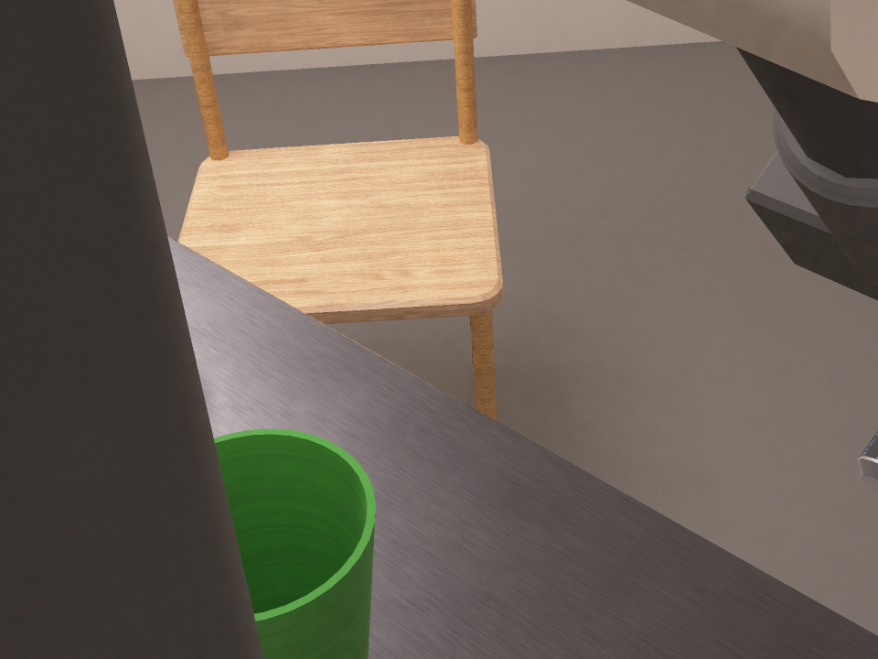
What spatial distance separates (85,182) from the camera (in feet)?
0.383

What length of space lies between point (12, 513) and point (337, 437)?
18.13 inches

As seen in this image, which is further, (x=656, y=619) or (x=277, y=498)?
(x=656, y=619)

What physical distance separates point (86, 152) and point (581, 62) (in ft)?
9.659

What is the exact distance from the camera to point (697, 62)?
2915mm

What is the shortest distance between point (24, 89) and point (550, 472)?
47.0 centimetres

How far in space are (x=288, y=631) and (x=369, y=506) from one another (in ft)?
0.170

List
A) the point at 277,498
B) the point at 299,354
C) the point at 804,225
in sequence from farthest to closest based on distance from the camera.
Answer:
1. the point at 299,354
2. the point at 277,498
3. the point at 804,225

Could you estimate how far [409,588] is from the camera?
508 millimetres

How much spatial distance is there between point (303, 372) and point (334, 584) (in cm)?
25.7

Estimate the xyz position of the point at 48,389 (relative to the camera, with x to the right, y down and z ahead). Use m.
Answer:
(-0.041, 0.006, 0.122)

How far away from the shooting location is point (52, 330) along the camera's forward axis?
4.68 inches

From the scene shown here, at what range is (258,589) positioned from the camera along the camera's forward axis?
477 millimetres

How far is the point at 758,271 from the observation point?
7.268 feet

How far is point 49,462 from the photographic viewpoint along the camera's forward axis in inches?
4.97

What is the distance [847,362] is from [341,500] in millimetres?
1723

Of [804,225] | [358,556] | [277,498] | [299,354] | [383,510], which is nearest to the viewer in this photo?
[804,225]

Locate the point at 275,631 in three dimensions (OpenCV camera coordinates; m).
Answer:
(-0.053, 0.099, 0.379)

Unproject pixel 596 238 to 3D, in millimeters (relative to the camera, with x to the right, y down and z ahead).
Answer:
(319, -184, 2336)

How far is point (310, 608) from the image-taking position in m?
0.379

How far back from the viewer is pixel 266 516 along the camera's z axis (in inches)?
18.10

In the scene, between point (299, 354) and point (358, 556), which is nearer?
point (358, 556)
